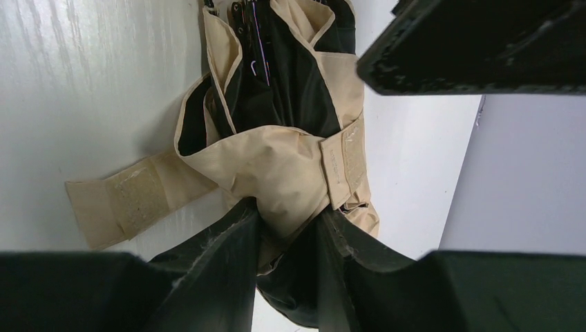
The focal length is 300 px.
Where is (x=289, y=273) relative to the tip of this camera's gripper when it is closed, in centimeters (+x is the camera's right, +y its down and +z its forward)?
(0.2, 2.7, -2.5)

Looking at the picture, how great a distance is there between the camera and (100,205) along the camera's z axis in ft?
0.385

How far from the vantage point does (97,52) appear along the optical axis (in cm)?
10.2

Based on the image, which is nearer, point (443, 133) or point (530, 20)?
point (530, 20)

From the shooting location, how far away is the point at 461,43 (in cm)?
7.7

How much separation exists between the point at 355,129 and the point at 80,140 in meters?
0.109

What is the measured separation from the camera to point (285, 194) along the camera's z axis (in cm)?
11.5

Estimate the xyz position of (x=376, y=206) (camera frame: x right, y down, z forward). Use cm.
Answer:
(9.3, 4.5, 32.2)

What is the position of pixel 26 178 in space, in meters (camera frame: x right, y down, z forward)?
(-0.088, 0.005, 0.098)

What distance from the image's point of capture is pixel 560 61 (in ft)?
0.234

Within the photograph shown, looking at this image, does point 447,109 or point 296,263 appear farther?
point 447,109

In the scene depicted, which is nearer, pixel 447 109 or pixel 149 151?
pixel 149 151

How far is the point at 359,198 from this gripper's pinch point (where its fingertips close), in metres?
0.037

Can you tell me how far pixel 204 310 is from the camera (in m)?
0.061

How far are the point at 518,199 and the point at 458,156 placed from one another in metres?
0.156

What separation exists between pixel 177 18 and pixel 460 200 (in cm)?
67.1

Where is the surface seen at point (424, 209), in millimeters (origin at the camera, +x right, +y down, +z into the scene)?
(211, 70, 467)

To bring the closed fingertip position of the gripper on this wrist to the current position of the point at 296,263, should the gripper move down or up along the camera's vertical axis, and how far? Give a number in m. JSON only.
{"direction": "down", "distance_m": 0.023}

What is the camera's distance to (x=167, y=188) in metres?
0.137

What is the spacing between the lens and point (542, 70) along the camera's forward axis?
0.074 meters

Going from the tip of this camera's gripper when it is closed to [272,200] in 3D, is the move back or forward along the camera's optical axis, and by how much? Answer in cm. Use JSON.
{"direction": "back", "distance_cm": 3.3}

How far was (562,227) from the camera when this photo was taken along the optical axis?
20.57 inches

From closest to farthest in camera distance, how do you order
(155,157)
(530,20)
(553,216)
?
(530,20), (155,157), (553,216)

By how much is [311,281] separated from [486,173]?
598mm

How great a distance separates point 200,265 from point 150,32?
9.4 cm

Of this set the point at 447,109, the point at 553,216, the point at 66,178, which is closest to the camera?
the point at 66,178
